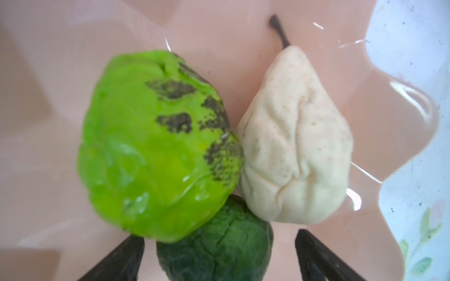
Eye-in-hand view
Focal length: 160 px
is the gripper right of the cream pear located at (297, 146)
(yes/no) No
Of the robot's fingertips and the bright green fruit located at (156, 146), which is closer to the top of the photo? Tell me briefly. The bright green fruit located at (156, 146) is nearer the top of the photo than the robot's fingertips.
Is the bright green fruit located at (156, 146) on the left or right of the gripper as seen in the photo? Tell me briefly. The bright green fruit located at (156, 146) lies to the gripper's left.
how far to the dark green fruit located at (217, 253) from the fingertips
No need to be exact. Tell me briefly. The separation between the fingertips and the dark green fruit located at (217, 253) measures 1in.
